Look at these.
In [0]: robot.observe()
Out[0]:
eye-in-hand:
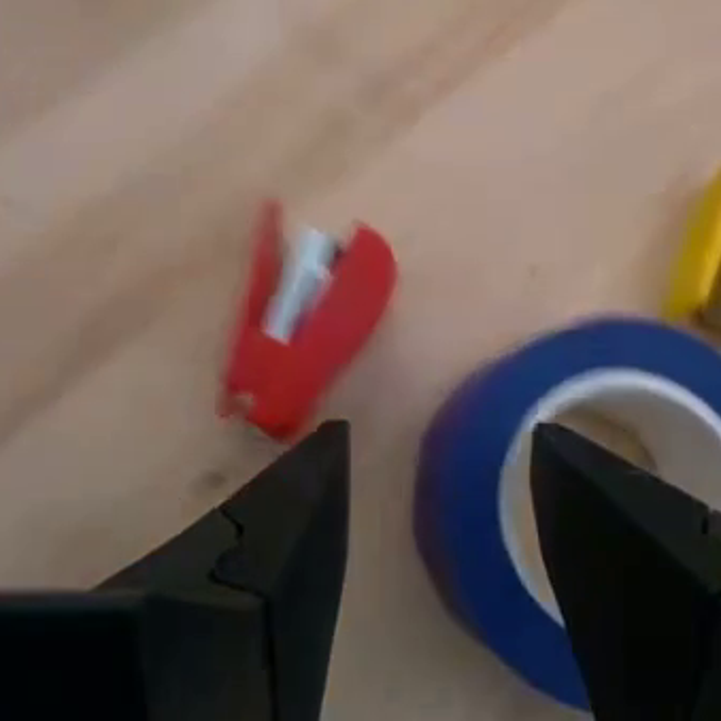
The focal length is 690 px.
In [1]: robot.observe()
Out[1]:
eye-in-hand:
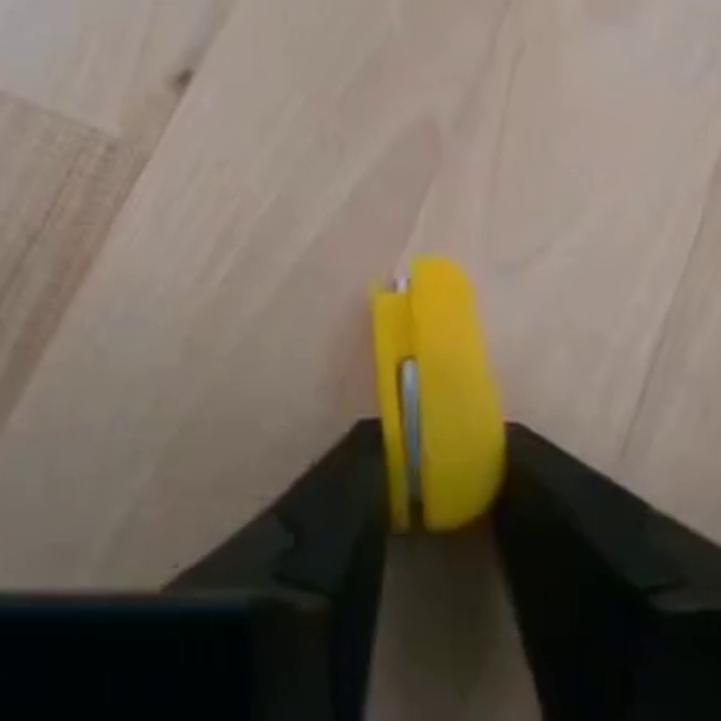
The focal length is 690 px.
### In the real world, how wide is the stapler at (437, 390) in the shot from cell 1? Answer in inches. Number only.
0.7

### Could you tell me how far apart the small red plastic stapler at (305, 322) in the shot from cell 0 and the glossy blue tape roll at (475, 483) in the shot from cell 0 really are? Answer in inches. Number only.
1.5

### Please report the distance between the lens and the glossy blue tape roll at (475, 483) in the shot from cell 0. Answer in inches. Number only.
4.2

